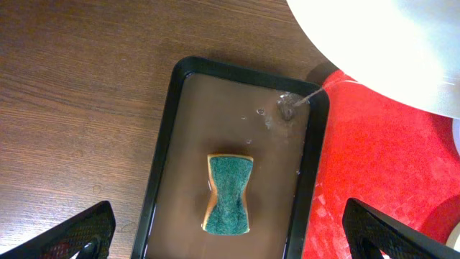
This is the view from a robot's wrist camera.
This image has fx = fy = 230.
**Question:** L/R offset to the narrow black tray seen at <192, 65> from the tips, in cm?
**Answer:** left by 4.6 centimeters

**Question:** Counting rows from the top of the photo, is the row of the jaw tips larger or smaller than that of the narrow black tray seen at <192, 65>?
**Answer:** larger

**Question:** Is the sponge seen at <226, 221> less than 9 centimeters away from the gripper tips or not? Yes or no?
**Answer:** no

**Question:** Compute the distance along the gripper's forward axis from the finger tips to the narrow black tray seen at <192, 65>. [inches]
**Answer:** about 8.6 inches

